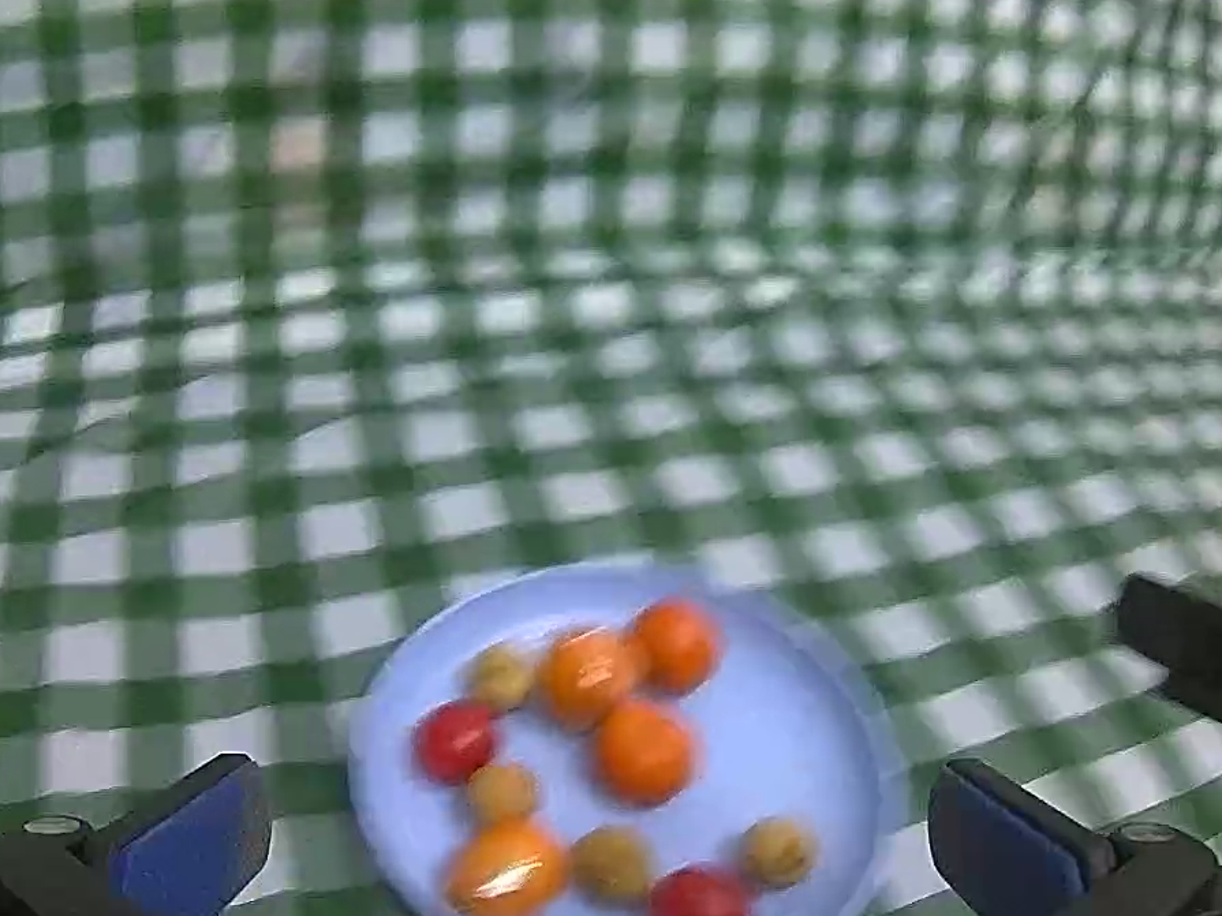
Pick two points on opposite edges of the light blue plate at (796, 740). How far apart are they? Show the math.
True size ≈ 19.8 cm
Opposite edges: (369, 690), (874, 874)
Size in the image = √((874 - 369)² + (874 - 690)²) = 537 px
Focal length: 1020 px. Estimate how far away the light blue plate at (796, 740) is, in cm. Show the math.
Depth = focal length · true size / size in the image = 1020 · 19.8 / 537 = 37.6 cm
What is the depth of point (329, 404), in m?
0.546
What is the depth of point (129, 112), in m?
0.555
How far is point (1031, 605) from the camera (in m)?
0.490
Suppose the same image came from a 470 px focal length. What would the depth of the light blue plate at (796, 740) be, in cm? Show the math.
Depth = focal length · true size / size in the image = 470 · 19.8 / 537 = 17.3 cm
